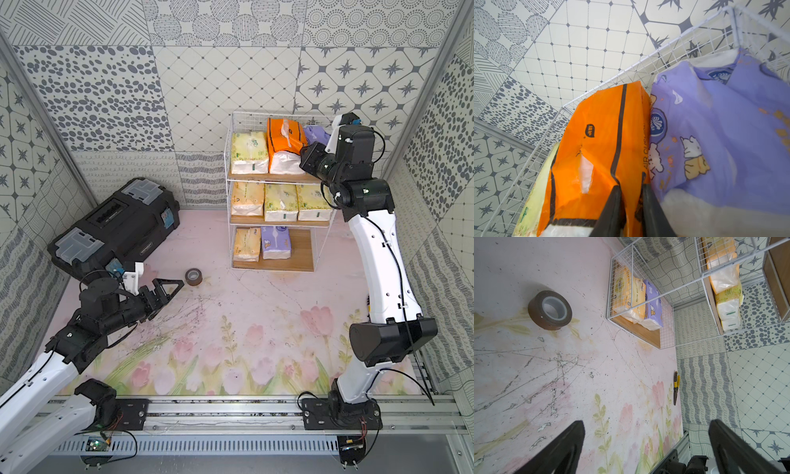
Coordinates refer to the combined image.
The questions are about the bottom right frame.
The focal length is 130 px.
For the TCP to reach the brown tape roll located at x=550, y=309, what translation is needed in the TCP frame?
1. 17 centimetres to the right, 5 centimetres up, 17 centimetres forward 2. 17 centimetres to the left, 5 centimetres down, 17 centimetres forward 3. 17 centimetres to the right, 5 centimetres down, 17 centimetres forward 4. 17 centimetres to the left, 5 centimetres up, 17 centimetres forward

4.

